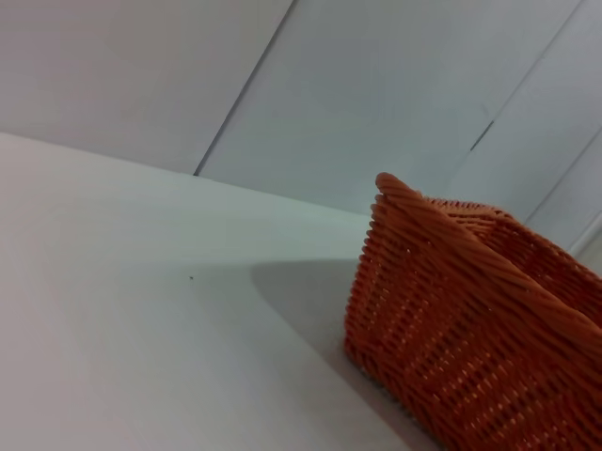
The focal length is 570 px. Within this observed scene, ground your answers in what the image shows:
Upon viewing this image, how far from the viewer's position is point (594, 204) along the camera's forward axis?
3.505ft

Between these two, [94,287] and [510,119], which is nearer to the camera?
[94,287]

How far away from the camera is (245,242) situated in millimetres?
382

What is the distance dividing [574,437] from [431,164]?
17.14 inches

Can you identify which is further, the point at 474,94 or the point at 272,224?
the point at 474,94

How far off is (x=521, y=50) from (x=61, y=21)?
1.571ft

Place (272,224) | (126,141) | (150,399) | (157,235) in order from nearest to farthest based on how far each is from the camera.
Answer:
(150,399) → (157,235) → (126,141) → (272,224)

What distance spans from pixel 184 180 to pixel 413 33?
0.234m

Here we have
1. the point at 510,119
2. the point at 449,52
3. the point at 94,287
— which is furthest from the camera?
the point at 510,119

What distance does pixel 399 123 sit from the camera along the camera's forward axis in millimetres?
557

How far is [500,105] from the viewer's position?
2.147 feet

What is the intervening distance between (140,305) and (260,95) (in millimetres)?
225

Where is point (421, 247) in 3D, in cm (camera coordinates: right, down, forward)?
(6.0, 0.9, 27.0)

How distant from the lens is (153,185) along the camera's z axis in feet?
1.247

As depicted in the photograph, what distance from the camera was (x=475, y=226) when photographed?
1.509ft

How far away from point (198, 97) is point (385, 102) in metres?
0.199

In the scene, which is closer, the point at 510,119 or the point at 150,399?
the point at 150,399

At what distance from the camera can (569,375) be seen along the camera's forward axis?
233mm

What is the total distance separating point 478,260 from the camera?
247mm

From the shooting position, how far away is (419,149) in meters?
0.607

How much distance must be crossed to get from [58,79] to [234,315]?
0.170m

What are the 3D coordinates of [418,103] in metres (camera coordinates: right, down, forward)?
(0.119, -0.120, 0.556)

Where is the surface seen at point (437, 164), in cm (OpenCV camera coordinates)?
(16.2, -7.1, 64.9)
